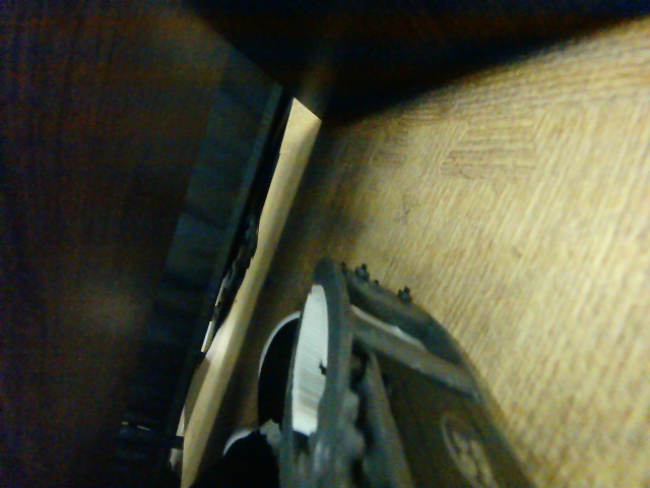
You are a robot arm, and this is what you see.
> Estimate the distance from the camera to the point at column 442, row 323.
Roughly 0.074 meters.
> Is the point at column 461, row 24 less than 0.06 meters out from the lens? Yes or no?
No.
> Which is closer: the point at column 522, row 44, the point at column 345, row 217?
The point at column 522, row 44.
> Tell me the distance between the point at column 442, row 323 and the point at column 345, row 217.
Roughly 0.078 meters.
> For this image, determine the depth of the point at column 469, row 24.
Roughly 0.084 meters.
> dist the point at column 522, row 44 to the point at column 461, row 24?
Roughly 0.017 meters.
